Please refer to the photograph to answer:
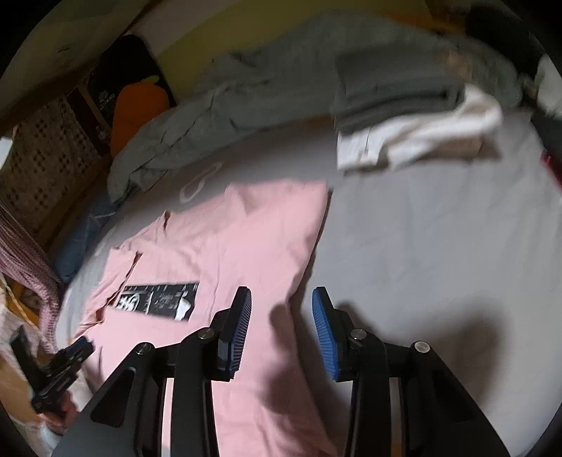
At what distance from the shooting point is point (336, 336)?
0.247 ft

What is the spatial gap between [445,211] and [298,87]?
43.8cm

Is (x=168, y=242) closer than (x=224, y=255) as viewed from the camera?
No

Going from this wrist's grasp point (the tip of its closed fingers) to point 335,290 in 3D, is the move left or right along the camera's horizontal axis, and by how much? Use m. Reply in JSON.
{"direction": "right", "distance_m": 0.040}

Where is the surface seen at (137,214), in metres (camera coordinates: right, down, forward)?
(-0.414, -0.067, 0.522)

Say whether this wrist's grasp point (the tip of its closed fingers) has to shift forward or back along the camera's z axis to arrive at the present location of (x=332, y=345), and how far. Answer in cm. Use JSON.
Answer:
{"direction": "back", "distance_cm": 5.7}

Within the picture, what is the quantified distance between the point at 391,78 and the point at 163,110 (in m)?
1.098

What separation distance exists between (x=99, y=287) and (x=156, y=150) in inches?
22.23

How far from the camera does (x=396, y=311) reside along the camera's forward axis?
126 mm

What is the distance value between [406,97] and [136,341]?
0.410 metres

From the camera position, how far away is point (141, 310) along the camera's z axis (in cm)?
23.6

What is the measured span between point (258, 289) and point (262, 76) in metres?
0.690

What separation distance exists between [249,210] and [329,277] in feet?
0.445

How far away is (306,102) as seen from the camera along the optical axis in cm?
40.6

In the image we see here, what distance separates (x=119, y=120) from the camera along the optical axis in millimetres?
771

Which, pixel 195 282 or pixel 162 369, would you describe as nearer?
pixel 162 369

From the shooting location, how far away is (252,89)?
48.8 centimetres

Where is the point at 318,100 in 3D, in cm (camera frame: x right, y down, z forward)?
(8.0, -29.4, 39.4)

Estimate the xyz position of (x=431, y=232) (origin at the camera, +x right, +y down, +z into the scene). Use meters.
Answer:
(0.123, -0.004, 0.146)

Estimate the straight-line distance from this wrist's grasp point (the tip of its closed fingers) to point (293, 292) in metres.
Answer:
0.032

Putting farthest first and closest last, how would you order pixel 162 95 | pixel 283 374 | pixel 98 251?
pixel 162 95
pixel 98 251
pixel 283 374

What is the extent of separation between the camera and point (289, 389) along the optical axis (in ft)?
0.366

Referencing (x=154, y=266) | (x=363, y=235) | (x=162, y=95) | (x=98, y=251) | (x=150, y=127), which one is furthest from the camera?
(x=162, y=95)

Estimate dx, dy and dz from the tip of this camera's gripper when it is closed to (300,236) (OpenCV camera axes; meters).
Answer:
(0.016, -0.038, 0.058)

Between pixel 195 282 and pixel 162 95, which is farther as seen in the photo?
pixel 162 95

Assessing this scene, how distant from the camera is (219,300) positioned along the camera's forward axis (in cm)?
18.6

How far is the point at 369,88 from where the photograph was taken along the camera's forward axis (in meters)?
0.180
